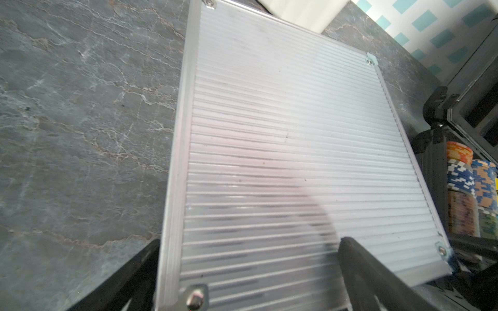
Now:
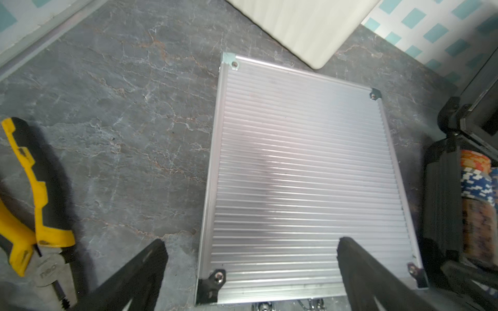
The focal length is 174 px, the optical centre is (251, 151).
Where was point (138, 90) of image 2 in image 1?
[70, 44]
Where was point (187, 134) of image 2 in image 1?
[143, 109]
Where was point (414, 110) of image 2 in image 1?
[400, 99]
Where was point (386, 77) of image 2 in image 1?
hidden
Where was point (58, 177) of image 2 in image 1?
out of view
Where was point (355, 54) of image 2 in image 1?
[347, 34]
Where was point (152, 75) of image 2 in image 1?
[94, 26]
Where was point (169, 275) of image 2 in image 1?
hidden
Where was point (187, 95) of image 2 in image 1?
[144, 58]
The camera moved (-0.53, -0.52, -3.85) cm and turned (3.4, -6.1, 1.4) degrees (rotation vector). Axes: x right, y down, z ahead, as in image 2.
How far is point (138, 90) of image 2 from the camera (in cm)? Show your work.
Same point in image 1: (70, 44)
Lens distortion: small, but non-square pixels can throw off triangulation
Depth by eye ≈ 21.1 cm
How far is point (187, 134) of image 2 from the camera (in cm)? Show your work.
Same point in image 1: (143, 109)
Lens distortion: small
With the camera's turn undone = (143, 109) rotated by (-3.4, 6.1, -1.4) degrees = (167, 124)
Shift in x = 167 - 187 = -20 px
Pixels from centre = 167 - 251 = -84 px
Depth = (focal length × move right - pixels from centre × move ahead) / shift = (174 × (-0.53) - (-84) × (-3.85)) / (-20) = (-92.22 - 323.4) / (-20) = -415.62 / (-20) = 20.8 cm
